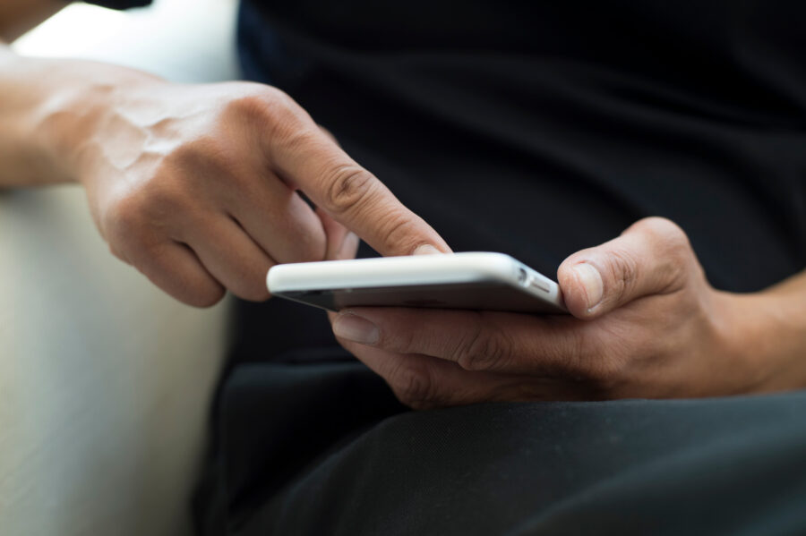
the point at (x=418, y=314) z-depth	295 mm
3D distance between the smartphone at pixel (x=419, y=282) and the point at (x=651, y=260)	125 mm
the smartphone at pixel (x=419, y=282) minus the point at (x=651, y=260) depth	-91 mm
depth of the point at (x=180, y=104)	325 mm
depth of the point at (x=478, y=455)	281 mm
